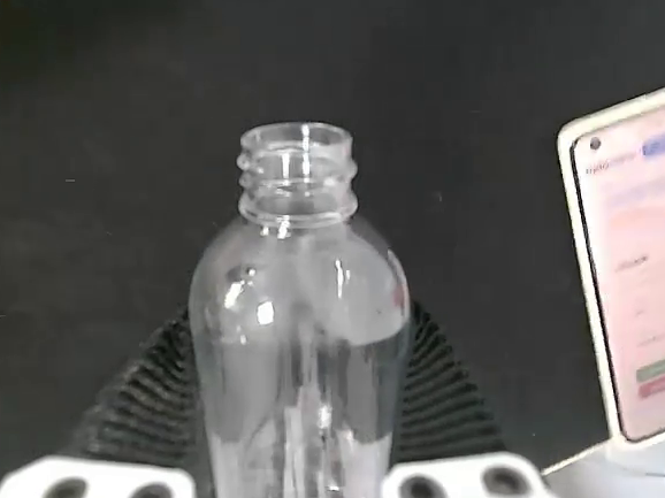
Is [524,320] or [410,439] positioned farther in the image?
[524,320]

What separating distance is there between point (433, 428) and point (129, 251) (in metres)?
0.153

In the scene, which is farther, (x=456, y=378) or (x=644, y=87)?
(x=644, y=87)

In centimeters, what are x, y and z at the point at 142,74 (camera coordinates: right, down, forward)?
(-7.1, -6.5, 19.3)

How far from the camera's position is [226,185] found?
0.678 feet

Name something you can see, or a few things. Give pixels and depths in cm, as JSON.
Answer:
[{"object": "lit phone", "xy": [642, 283], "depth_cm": 24.0}]

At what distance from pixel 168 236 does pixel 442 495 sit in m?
0.158

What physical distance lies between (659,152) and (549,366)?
106 mm

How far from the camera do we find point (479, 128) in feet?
0.713

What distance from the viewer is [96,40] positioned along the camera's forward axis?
0.189 m

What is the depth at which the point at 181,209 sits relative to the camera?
0.675ft

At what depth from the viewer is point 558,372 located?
9.76 inches

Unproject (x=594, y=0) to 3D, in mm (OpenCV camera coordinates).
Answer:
(107, -101, 213)

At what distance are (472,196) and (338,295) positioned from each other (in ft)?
0.454

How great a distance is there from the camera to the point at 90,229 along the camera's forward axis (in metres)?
0.202

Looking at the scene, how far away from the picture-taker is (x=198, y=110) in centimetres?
19.9

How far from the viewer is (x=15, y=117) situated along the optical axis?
0.190 m
